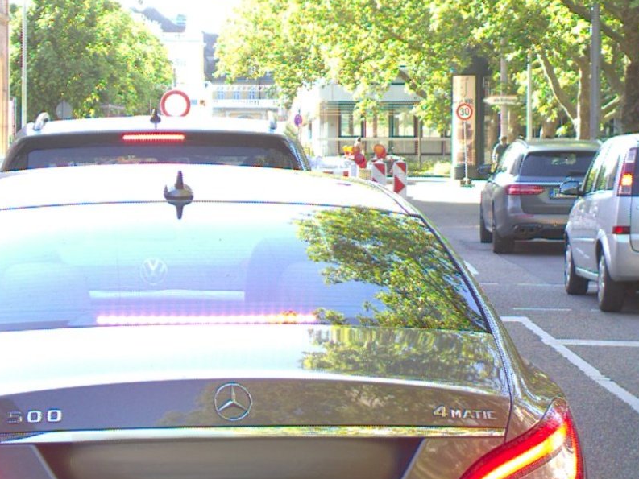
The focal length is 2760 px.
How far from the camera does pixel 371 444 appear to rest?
5731mm

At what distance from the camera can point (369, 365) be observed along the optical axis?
19.2 feet

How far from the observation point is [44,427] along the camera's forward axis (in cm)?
572

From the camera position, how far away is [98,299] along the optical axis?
6495 millimetres

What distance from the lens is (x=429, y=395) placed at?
19.0 ft

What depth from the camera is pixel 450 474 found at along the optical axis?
578cm

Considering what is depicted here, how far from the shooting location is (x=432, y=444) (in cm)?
572

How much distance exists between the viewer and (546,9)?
71.0 meters

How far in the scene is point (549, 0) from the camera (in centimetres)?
7037
